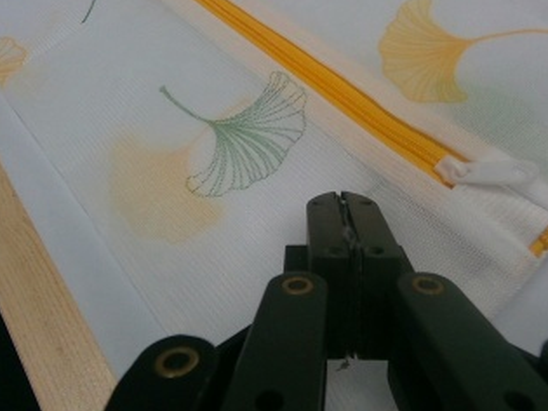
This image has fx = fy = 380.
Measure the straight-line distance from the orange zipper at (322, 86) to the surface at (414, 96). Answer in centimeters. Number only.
3.3
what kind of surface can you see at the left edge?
there's a light wooden surface at the left edge.
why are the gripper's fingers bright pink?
they aren't pink, the gripper's fingers are black.
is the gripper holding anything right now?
no, its jaws look closed with nothing held between them.
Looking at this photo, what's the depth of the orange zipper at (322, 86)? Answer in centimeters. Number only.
13.5
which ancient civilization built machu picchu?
the inca built machu picchu in the 15th century.
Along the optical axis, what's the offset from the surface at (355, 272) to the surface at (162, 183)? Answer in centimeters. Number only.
6.1
